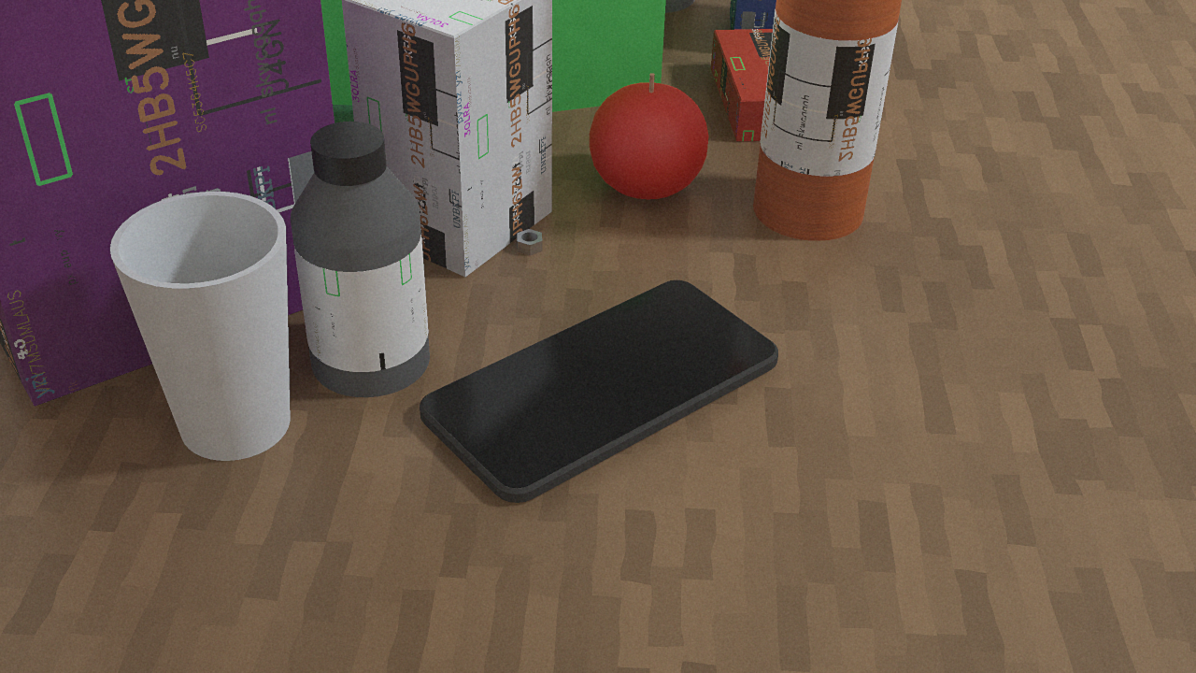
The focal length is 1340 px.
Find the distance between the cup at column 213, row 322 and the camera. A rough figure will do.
513 mm
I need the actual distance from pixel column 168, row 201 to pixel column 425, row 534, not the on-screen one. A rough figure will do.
171 mm
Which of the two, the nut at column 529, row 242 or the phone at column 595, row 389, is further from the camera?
The nut
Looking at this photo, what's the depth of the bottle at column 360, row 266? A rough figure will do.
557 mm
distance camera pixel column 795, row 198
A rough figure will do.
694 mm
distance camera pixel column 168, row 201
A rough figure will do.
544 mm
